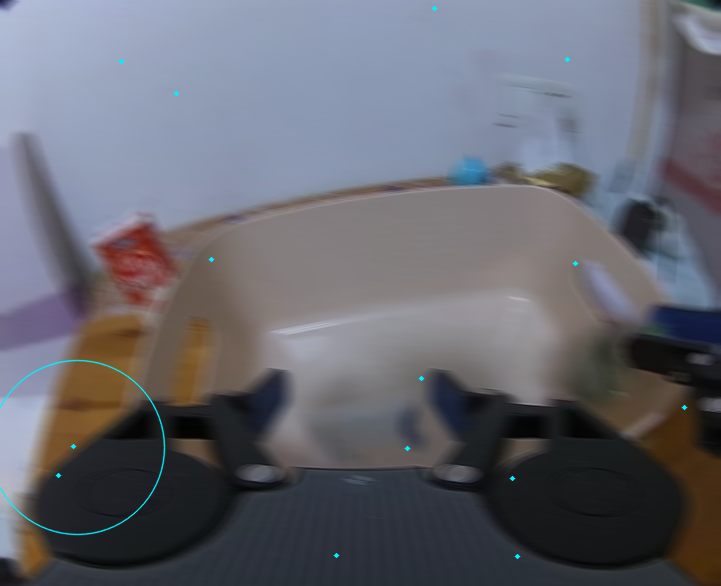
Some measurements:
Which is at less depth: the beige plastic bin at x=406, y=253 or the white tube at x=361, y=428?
The white tube.

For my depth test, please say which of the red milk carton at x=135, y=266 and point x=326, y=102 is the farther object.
Point x=326, y=102.

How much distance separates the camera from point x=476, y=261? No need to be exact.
About 28 cm.

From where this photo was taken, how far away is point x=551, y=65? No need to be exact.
About 39 cm.

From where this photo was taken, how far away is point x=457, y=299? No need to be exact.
About 30 cm.

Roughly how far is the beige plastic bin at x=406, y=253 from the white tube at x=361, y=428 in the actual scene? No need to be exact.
About 14 cm.

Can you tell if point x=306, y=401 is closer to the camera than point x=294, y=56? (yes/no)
Yes.

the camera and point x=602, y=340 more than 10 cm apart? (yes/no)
Yes.

